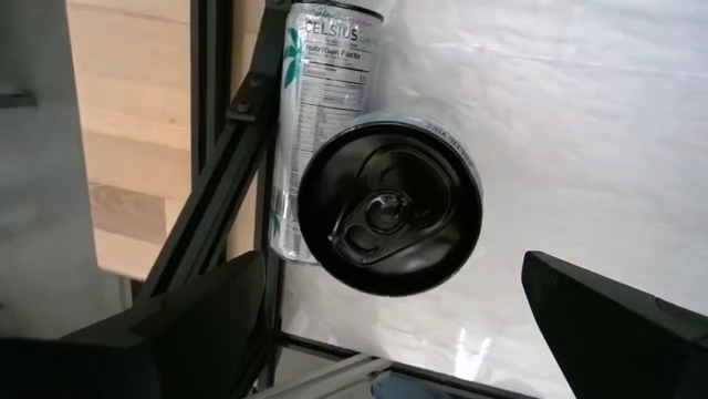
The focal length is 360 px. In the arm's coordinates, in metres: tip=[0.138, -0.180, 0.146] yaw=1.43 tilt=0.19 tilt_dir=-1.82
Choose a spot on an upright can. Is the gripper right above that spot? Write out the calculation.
Upright can: pixel (387, 205)
Spot straight below the gripper: (391, 262)
Error right in the picture ~ -0.002 m
Error up in the picture ~ 0.019 m
Picture right, in the arm's axes = (cos(yaw), sin(yaw)) = (cos(1.43), sin(1.43)) = (0.140, 0.990)
Picture up, in the arm's axes = (-sin(yaw), cos(yaw)) = (-0.990, 0.140)
Move = error right * picture right + error up * picture up = -0.002 * (0.140, 0.990) + 0.019 * (-0.990, 0.140) = (-0.019, 0.001) m
New position = tip + move = (0.138, -0.180) + (-0.019, 0.001) = (0.119, -0.179) m
Length of the move = sqrt((-0.019)**2 + 0.001**2) = 0.019 m
Lined up (within 0.02 m)? 0.019 < 0.02, so yes
